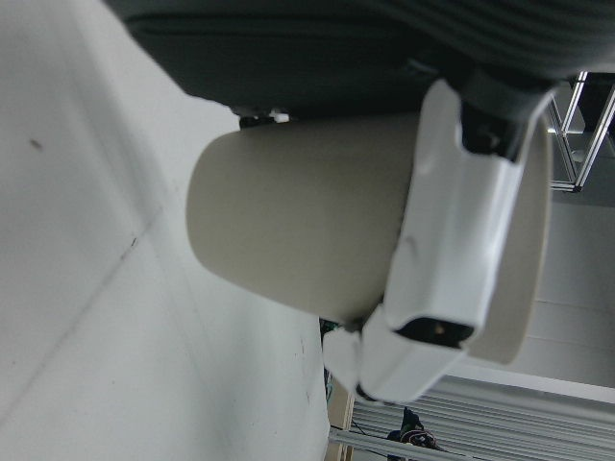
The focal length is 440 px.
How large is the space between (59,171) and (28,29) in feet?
0.222

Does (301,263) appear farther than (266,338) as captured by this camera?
No

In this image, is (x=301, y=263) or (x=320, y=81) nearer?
(x=320, y=81)

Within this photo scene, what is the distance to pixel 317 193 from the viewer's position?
0.111 metres

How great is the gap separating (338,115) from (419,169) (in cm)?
3.4

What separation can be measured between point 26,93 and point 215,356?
0.316 metres

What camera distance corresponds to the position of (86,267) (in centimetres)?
25.8

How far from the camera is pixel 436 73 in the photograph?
76mm

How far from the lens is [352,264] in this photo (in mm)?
107

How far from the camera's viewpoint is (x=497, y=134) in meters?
0.072

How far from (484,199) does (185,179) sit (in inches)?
12.28

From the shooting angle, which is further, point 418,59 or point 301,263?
point 301,263

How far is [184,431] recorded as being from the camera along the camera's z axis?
0.404 meters

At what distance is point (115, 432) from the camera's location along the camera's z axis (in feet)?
0.990

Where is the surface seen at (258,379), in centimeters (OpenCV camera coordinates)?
(-6.9, 20.4, 59.9)

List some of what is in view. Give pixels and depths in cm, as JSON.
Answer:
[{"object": "cup wall", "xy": [289, 230], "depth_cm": 11.5}]

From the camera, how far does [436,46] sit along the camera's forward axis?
0.072 m

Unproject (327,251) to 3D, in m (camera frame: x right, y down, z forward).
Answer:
(0.004, 0.006, 0.110)
